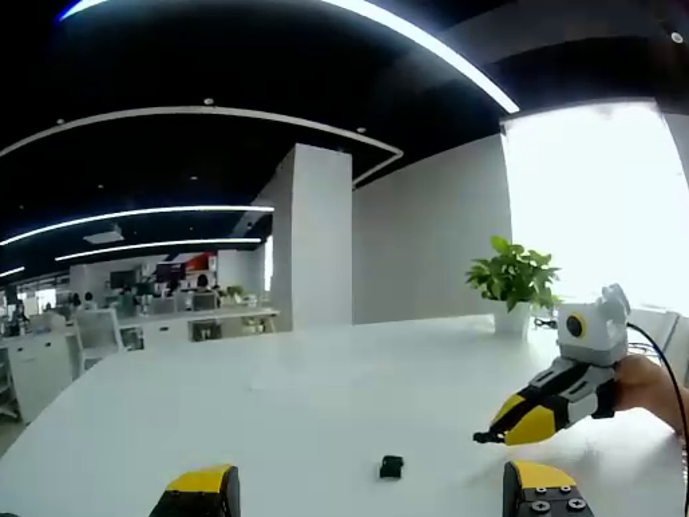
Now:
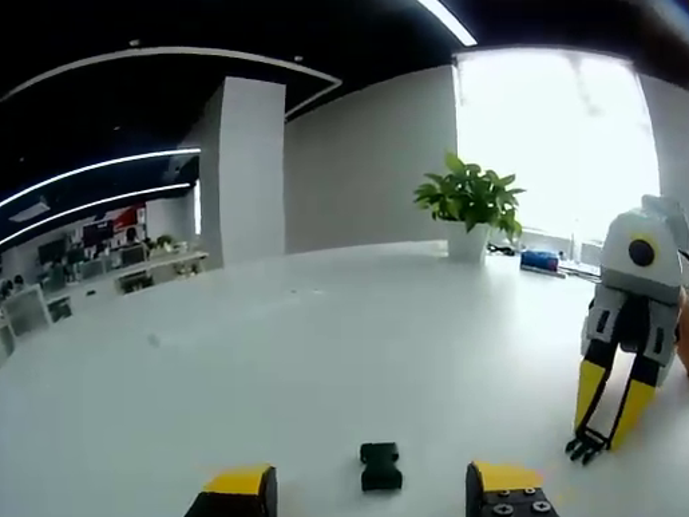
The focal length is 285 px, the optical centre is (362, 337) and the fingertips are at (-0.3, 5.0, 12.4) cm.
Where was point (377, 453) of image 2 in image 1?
[391, 463]
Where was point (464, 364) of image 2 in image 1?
[485, 415]
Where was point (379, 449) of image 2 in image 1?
[392, 460]
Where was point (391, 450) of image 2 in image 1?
[399, 461]
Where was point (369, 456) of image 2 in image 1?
[386, 464]
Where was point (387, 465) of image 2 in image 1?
[394, 472]
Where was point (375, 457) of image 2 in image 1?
[388, 465]
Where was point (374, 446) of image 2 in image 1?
[391, 458]
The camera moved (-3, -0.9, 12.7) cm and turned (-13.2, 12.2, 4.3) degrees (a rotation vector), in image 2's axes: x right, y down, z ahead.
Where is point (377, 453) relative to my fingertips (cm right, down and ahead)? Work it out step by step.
In image 1: (391, 463)
Lens distortion: small
Corrected for the turn = (391, 463) rotated by (13.2, -12.2, -4.3) degrees = (336, 390)
Disparity in y = 390 - 453 = -63 px
Pixels from centre = 390 - 337 = 53 px
Depth = (focal length · move down - pixels from centre · move ahead) / disparity = (285 · (-0.9) - 53 · 12.7) / (-63) = (-256.5 - 673.1) / (-63) = -929.6 / (-63) = 14.8 cm
Right of the camera ≈ 0.8 cm
Down from the camera ≈ 6.3 cm
Offset = (right, down, depth) - fingertips = (0.8, 6.3, 14.8) - (-0.3, 5.0, 12.4) = (1.1, 1.3, 2.4) cm
Between the fingers? no
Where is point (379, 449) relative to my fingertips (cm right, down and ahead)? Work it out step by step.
In image 1: (392, 460)
Lens distortion: too large to triangulate
Depth ≈ 14.5 cm
Right of the camera ≈ 0.9 cm
Down from the camera ≈ 6.0 cm
Offset = (right, down, depth) - fingertips = (0.9, 6.0, 14.5) - (-0.3, 5.0, 12.4) = (1.2, 1.0, 2.1) cm
Between the fingers? no
